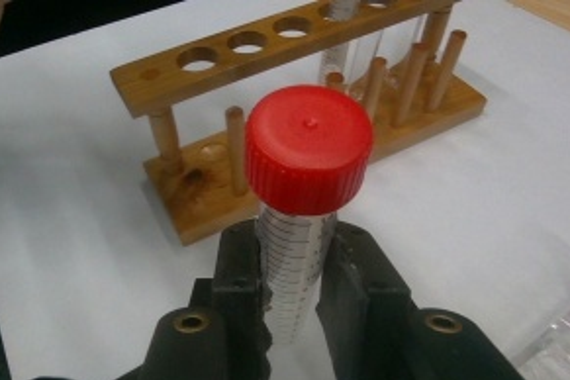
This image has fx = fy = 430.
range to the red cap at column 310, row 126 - 5.5 centimetres
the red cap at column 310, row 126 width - 1.6 centimetres
